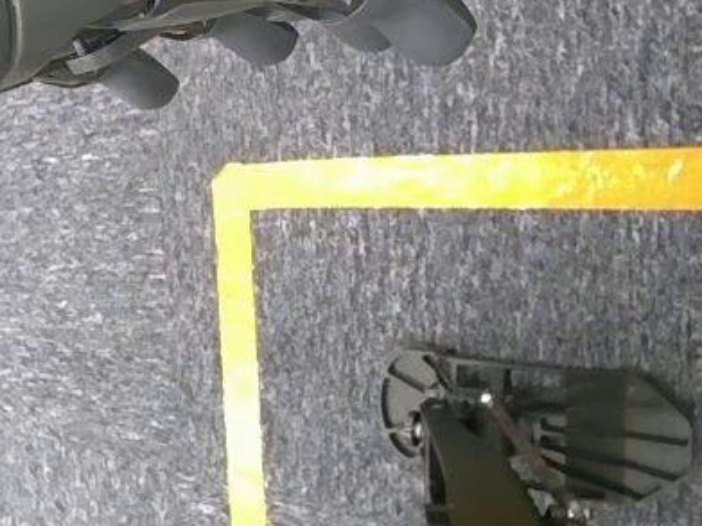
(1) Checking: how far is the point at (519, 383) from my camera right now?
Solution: 66.7 centimetres.
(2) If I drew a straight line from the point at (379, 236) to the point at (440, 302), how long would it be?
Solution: 8.1 centimetres.
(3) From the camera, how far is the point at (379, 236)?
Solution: 71.8 centimetres.
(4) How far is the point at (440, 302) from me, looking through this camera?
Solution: 70.0 centimetres.
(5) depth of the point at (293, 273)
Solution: 76.5 centimetres.
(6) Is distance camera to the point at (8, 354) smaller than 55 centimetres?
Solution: Nope.
